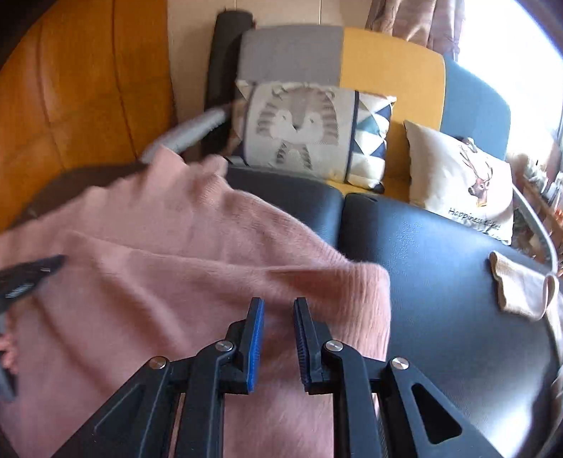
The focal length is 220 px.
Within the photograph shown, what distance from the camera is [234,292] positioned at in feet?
0.49

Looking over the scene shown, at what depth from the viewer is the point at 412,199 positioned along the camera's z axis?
569mm

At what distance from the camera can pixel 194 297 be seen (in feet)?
0.49

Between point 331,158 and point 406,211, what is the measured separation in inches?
15.04

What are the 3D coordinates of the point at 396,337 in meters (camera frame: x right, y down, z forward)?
(0.094, 0.086, 0.145)

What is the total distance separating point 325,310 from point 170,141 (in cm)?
53.5

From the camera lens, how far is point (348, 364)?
64 millimetres

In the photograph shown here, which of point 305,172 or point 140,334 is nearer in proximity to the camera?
point 140,334

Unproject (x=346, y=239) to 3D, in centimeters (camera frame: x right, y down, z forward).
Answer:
(6.9, 1.1, 22.7)

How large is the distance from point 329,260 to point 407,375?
5.09 inches

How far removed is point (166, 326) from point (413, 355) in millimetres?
191

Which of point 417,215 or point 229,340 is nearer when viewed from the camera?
point 229,340

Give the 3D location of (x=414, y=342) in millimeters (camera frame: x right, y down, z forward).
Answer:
(112, 91, 141)

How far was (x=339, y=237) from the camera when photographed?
0.23 m

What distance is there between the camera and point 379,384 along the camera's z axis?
6.1 centimetres

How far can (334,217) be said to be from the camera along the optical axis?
0.818 feet

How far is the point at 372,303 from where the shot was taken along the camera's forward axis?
0.404 ft

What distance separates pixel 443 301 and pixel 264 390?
0.19m

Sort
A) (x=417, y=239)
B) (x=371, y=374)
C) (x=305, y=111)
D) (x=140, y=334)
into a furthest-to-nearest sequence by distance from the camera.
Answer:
(x=305, y=111) > (x=417, y=239) > (x=140, y=334) > (x=371, y=374)

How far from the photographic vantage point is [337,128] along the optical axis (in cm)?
57.0

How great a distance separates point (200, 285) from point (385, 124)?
659mm

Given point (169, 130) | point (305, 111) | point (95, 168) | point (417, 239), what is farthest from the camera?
point (169, 130)

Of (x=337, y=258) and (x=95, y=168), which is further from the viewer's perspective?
(x=95, y=168)
